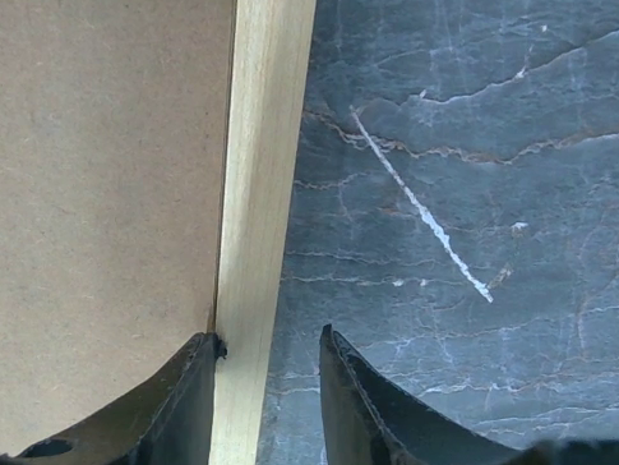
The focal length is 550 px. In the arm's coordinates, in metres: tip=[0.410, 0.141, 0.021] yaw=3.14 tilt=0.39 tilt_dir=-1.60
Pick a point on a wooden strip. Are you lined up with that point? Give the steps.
Wooden strip: pixel (258, 119)
Spot straight below the gripper: (267, 331)
Gap right in the image ≈ -0.002 m
Gap up in the image ≈ 0.059 m
Image right, in the arm's axes = (cos(yaw), sin(yaw)) = (cos(3.14), sin(3.14)) = (-1.000, 0.002)
Image up, in the arm's axes = (-sin(yaw), cos(yaw)) = (-0.002, -1.000)
Move = gap right * image right + gap up * image up = -0.002 * (-1.000, 0.002) + 0.059 * (-0.002, -1.000) = (0.002, -0.059) m
New position = tip + move = (0.410, 0.141) + (0.002, -0.059) = (0.412, 0.082) m
Distance to move = sqrt(0.002^2 + (-0.059)^2) = 0.059 m
Lined up (within 0.02 m)? 0.059 >= 0.02, so no
